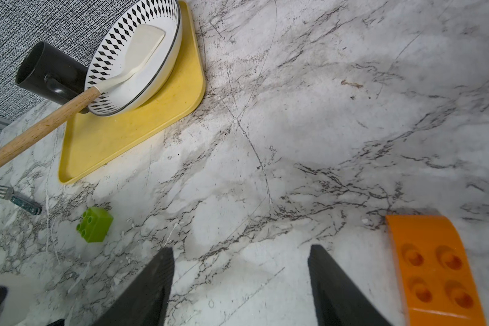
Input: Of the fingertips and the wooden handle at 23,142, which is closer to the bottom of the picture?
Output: The fingertips are nearer the bottom of the picture than the wooden handle at 23,142.
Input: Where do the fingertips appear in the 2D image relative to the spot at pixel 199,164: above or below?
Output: In the 2D image, the fingertips are below the spot at pixel 199,164.
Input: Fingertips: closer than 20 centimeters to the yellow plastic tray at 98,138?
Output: No.
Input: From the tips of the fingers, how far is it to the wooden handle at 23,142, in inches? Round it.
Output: Approximately 13 inches.
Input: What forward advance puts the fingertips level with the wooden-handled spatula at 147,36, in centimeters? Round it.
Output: 33 centimeters or so.
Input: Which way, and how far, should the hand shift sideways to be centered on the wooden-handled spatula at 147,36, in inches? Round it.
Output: Roughly 6 inches left for the wooden-handled spatula at 147,36.
